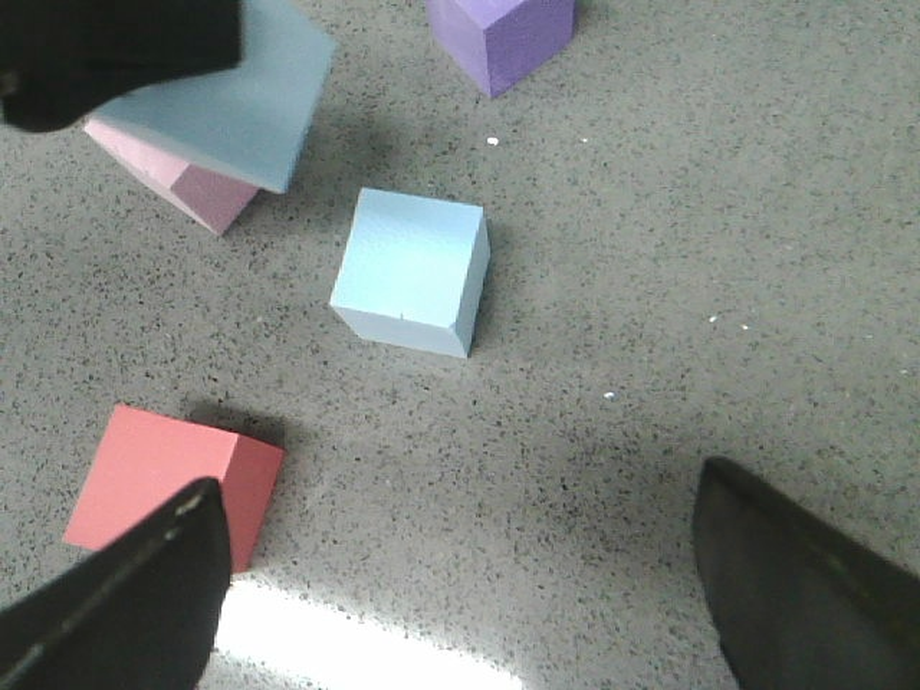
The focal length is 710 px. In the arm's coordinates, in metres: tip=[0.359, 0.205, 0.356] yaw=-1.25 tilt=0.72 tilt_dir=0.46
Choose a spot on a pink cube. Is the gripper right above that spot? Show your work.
Pink cube: pixel (212, 197)
Where the gripper would land: (535, 563)
Error right in the image ≈ -0.159 m
Error up in the image ≈ 0.188 m
Image right, in the arm's axes = (cos(yaw), sin(yaw)) = (cos(-1.25), sin(-1.25)) = (0.315, -0.949)
Image up, in the arm's axes = (-sin(yaw), cos(yaw)) = (0.949, 0.315)
Move = error right × image right + error up × image up = -0.159 × (0.315, -0.949) + 0.188 × (0.949, 0.315) = (0.128, 0.210) m
Target = tip + move = (0.359, 0.205) + (0.128, 0.210) = (0.487, 0.415) m
Distance to move = √(0.128² + 0.210²) = 0.246 m
Lined up (within 0.02 m)? 0.246 ≥ 0.02, so no
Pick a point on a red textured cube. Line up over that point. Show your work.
Red textured cube: pixel (151, 453)
Where the gripper would land: (535, 563)
Error right in the image ≈ -0.160 m
Error up in the image ≈ 0.047 m
Image right, in the arm's axes = (cos(yaw), sin(yaw)) = (cos(-1.25), sin(-1.25)) = (0.315, -0.949)
Image up, in the arm's axes = (-sin(yaw), cos(yaw)) = (0.949, 0.315)
Move = error right × image right + error up × image up = -0.160 × (0.315, -0.949) + 0.047 × (0.949, 0.315) = (-0.006, 0.167) m
Target = tip + move = (0.359, 0.205) + (-0.006, 0.167) = (0.353, 0.372) m
Distance to move = √((-0.006)² + 0.167²) = 0.167 m
Lined up to begin with (within 0.02 m)? 0.167 ≥ 0.02, so no
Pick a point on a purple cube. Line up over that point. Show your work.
Purple cube: pixel (499, 39)
Where the gripper would land: (535, 563)
Error right in the image ≈ -0.002 m
Error up in the image ≈ 0.257 m
Image right, in the arm's axes = (cos(yaw), sin(yaw)) = (cos(-1.25), sin(-1.25)) = (0.315, -0.949)
Image up, in the arm's axes = (-sin(yaw), cos(yaw)) = (0.949, 0.315)
Move = error right × image right + error up × image up = -0.002 × (0.315, -0.949) + 0.257 × (0.949, 0.315) = (0.243, 0.083) m
Target = tip + move = (0.359, 0.205) + (0.243, 0.083) = (0.602, 0.288) m
Distance to move = √(0.243² + 0.083²) = 0.257 m
Lined up to begin with (within 0.02 m)? 0.257 ≥ 0.02, so no
